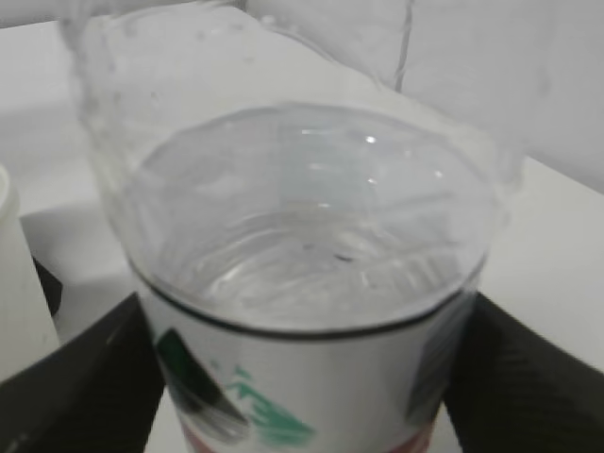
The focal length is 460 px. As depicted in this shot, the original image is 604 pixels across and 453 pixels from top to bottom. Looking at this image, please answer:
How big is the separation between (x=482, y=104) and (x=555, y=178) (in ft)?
0.282

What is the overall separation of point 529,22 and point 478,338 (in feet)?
0.947

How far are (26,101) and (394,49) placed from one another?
343 mm

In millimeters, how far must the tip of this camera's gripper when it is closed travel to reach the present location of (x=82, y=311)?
154

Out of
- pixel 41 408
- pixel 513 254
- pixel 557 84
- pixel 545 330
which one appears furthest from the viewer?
pixel 557 84

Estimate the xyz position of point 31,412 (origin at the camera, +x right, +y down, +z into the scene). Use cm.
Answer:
(-3.8, 2.9, 6.6)

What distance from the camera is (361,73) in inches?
18.61

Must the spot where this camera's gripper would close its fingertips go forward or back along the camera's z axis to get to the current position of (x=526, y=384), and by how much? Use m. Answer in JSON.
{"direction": "back", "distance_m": 0.048}

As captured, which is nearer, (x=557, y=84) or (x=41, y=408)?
(x=41, y=408)

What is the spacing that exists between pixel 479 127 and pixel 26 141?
1.191 feet

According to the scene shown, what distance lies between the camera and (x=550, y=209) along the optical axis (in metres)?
0.281

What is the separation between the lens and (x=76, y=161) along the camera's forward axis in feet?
1.136

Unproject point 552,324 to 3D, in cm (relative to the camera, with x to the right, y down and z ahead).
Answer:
(11.3, 5.2, 21.3)

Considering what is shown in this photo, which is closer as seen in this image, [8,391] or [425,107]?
[8,391]

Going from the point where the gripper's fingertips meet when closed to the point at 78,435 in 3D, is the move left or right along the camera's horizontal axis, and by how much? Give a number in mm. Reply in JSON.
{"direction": "left", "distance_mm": 34}

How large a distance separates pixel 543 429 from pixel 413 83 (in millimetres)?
382

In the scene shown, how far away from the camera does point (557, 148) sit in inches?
12.78

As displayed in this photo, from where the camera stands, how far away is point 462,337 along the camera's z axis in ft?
0.321

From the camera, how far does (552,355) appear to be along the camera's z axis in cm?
8.1

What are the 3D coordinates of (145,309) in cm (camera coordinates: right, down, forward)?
(-3.4, 2.2, 10.1)

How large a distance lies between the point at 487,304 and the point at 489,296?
0.456ft

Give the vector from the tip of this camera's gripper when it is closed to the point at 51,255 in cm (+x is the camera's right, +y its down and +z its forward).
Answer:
(-14.1, 0.0, 14.2)

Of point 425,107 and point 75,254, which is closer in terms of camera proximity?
point 75,254

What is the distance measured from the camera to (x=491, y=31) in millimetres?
335

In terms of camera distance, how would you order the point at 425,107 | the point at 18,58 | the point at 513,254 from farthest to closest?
the point at 18,58 → the point at 425,107 → the point at 513,254

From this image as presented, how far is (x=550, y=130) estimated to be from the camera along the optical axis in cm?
32.4

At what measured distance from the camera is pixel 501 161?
33.1 centimetres
